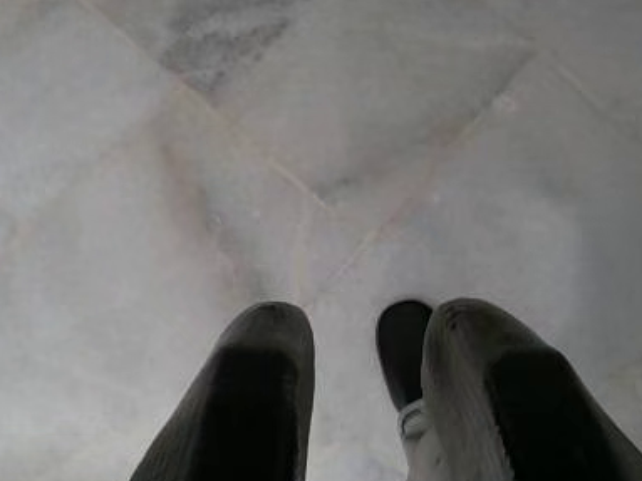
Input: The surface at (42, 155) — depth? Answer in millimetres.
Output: 723 mm or so.
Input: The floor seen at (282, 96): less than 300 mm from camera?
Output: Nope.
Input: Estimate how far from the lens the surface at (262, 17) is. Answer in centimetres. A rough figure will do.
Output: 70 cm or so.
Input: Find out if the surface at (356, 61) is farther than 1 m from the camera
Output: Nope.
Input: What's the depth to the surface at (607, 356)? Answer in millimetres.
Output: Estimated at 643 mm.
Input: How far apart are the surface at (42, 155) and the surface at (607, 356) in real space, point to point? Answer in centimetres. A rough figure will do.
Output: The distance is about 61 cm.
